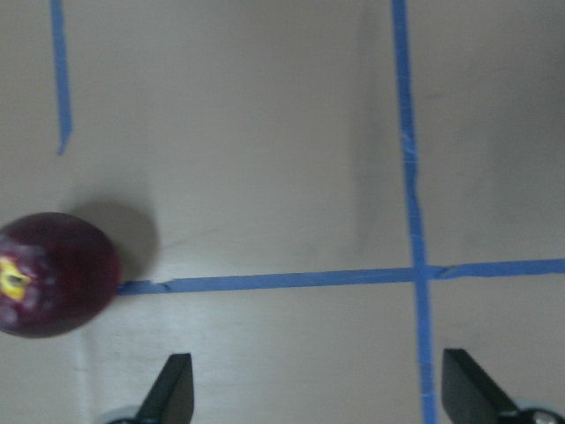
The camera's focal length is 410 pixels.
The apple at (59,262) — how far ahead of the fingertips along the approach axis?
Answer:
About 0.092 meters
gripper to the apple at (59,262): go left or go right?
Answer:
Left
